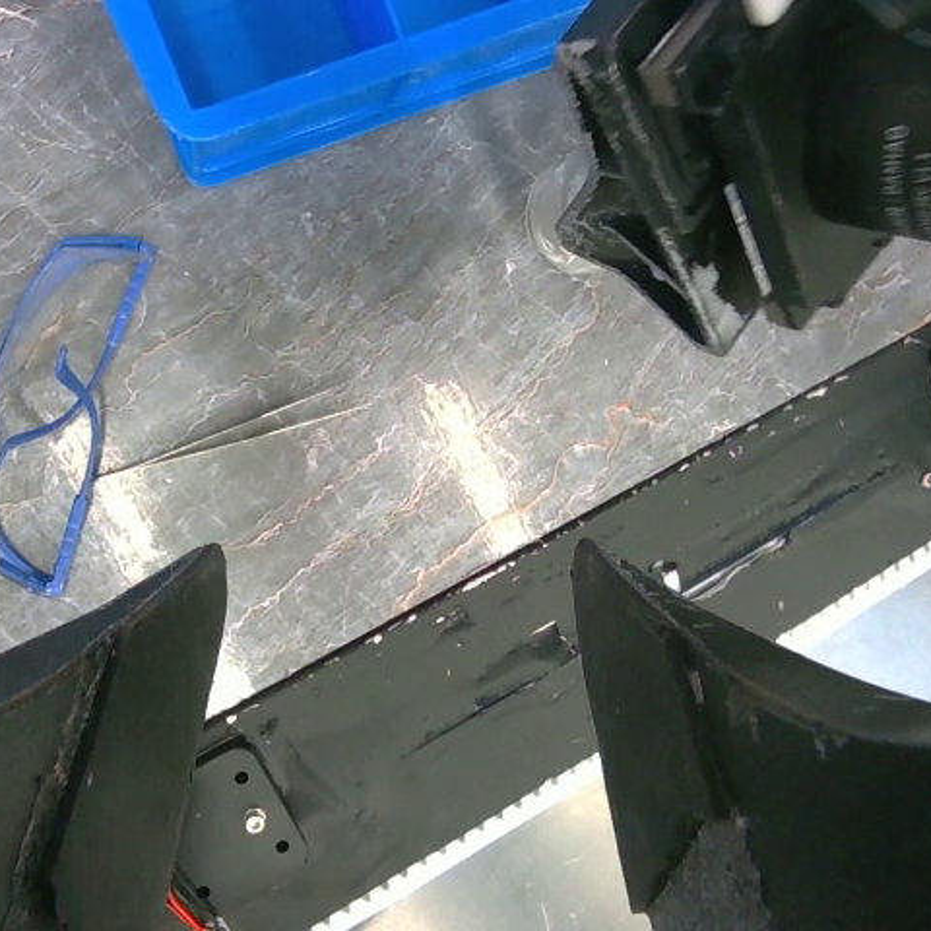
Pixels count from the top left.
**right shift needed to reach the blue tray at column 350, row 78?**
No

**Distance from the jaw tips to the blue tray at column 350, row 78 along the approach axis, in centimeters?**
17.2 centimeters

